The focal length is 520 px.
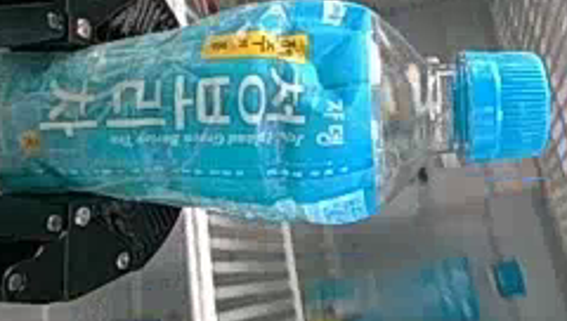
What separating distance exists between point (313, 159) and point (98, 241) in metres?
0.069

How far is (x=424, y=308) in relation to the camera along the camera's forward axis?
0.451 metres

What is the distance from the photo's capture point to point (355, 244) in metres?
0.661

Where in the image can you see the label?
(102, 121)

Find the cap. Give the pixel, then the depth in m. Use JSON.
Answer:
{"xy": [504, 107], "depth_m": 0.111}

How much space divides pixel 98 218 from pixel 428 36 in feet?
1.980

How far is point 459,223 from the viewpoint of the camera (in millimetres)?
622

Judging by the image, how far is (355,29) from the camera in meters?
0.119

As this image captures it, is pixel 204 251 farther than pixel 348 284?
No

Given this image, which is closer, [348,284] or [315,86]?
[315,86]

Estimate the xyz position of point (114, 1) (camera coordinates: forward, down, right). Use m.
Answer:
(0.157, -0.048, -0.050)

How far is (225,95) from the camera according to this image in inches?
4.72

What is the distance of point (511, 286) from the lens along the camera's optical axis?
0.439 meters

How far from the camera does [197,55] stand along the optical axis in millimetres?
125

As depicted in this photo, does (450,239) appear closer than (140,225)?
No

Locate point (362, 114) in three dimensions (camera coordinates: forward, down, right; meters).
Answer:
(0.117, -0.011, 0.018)

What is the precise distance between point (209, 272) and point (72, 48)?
225mm

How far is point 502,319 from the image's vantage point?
0.588 m

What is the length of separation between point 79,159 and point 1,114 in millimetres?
31
